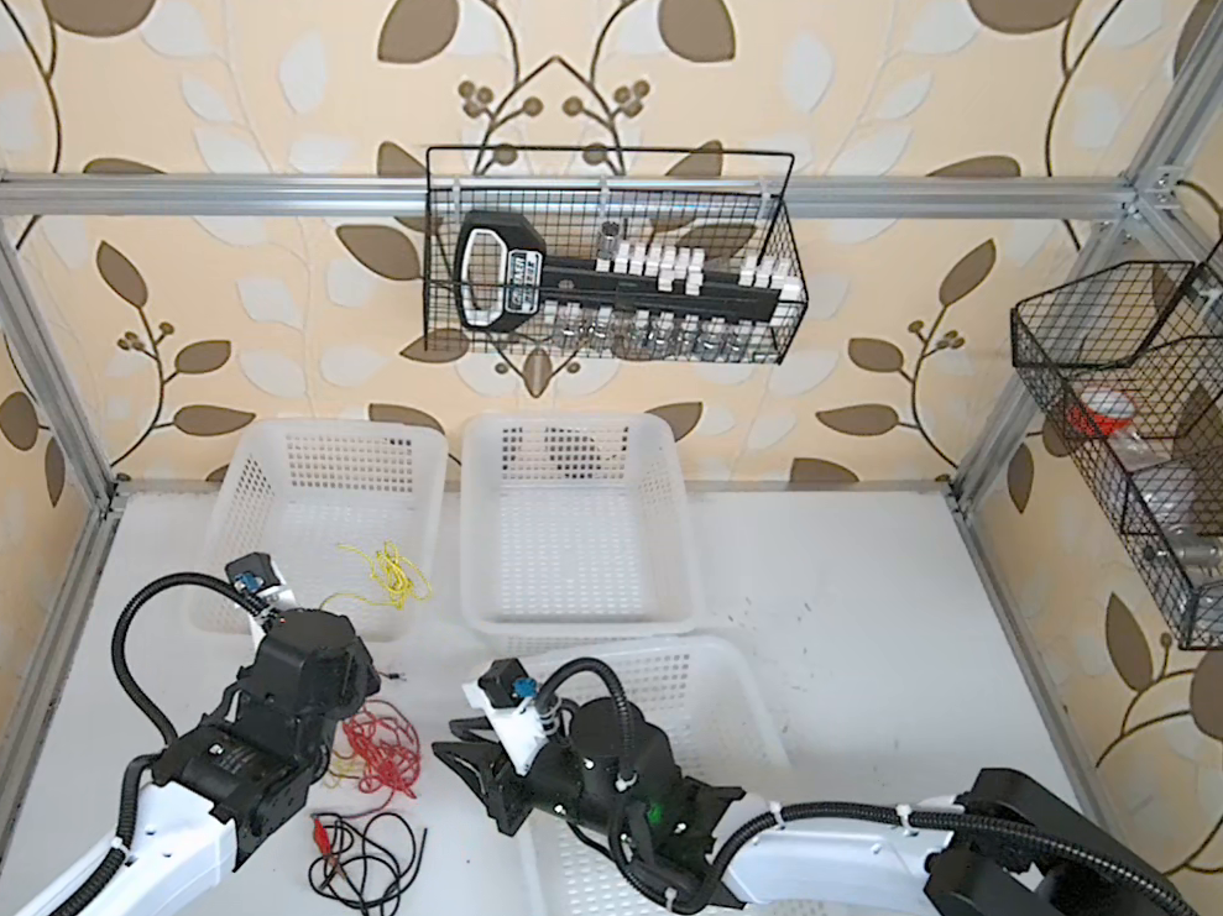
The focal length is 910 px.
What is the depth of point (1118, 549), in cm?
75.4
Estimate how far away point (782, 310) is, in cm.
84.9
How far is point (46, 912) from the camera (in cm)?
47.2
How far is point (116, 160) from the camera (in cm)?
92.9
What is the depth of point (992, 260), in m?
1.002
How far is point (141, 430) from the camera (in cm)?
120.4
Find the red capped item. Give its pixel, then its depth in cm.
(1102, 413), 81.8 cm
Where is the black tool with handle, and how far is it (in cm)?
(506, 279), 85.6 cm
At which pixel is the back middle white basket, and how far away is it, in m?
(574, 528), 1.184 m
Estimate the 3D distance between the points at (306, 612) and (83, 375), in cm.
67.9
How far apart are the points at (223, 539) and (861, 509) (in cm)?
83.5
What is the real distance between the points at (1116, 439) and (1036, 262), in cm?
28.4
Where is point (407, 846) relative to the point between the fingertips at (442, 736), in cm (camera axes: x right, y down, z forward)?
-3.6, 11.7, 6.2
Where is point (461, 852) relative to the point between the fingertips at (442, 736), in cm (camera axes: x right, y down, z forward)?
1.6, 12.8, 8.0
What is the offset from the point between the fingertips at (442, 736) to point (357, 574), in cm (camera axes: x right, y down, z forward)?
-7.8, -14.6, 1.8
